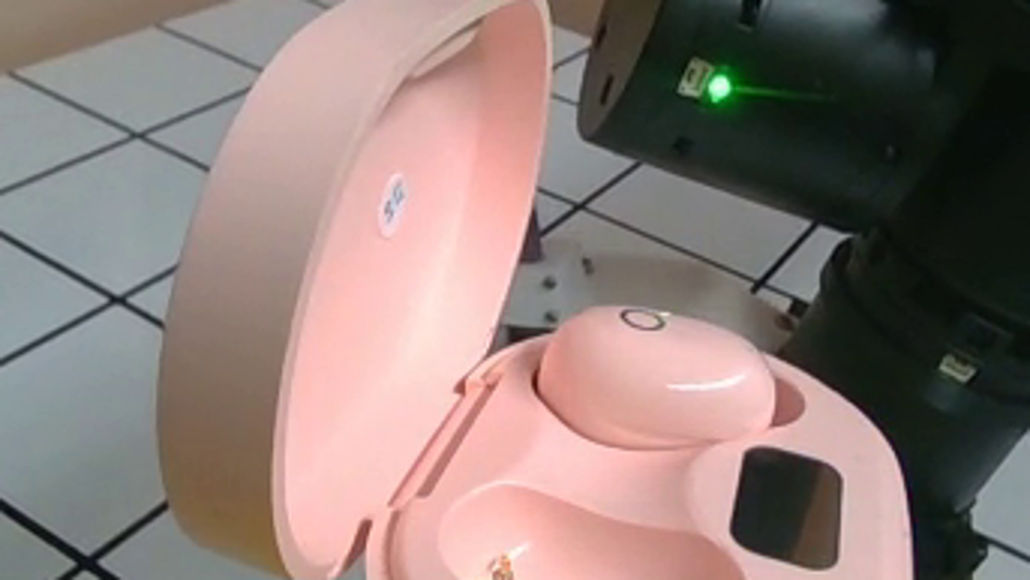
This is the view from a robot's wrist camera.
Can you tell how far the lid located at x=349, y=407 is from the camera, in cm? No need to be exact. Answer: 10 centimeters
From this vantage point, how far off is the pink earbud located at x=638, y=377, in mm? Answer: 103 millimeters
